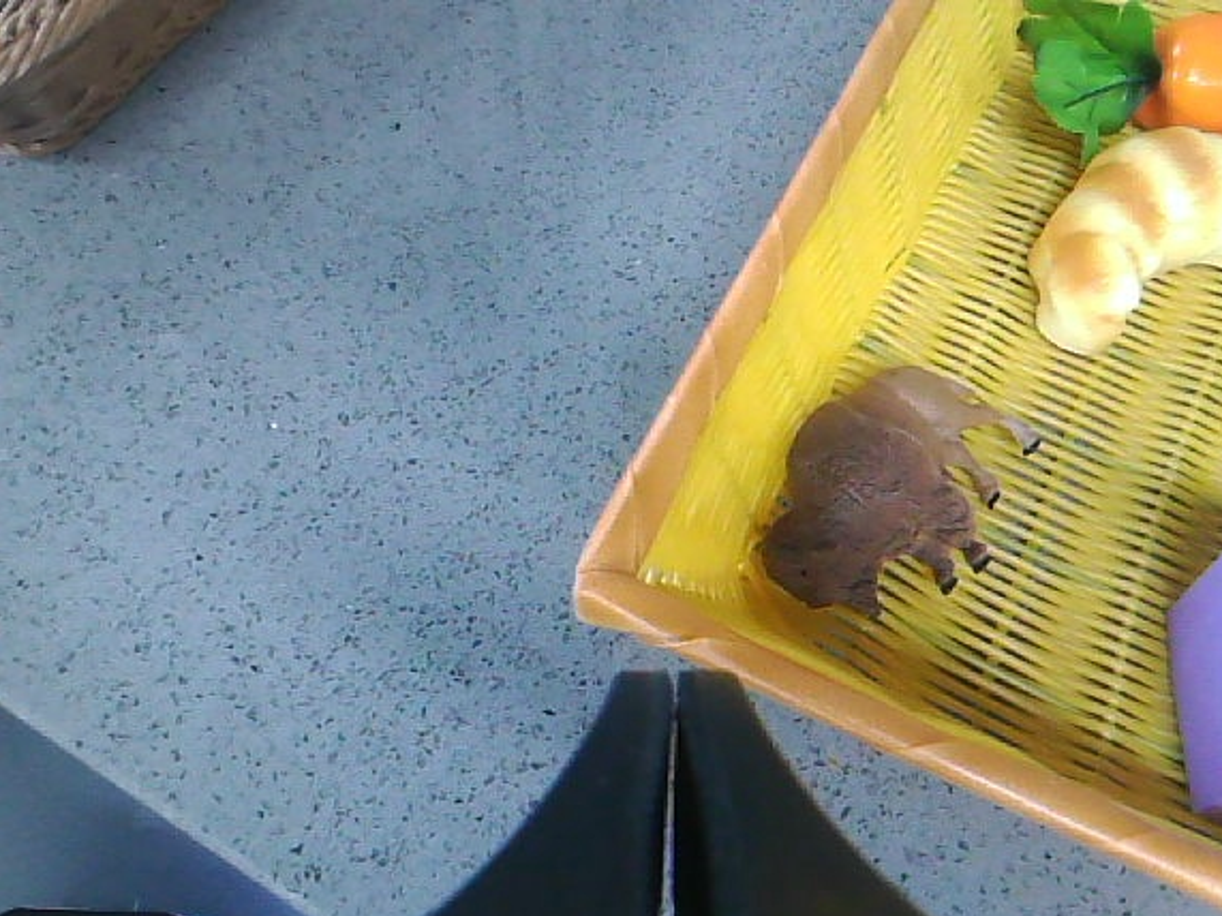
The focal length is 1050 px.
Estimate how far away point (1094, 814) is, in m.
0.22
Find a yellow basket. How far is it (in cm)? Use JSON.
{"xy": [1019, 685], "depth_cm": 29.9}
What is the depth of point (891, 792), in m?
0.29
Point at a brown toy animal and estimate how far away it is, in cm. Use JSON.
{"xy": [874, 493], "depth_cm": 28.8}
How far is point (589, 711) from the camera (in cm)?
30.2
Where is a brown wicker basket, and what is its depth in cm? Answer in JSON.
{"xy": [69, 54], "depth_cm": 34.8}
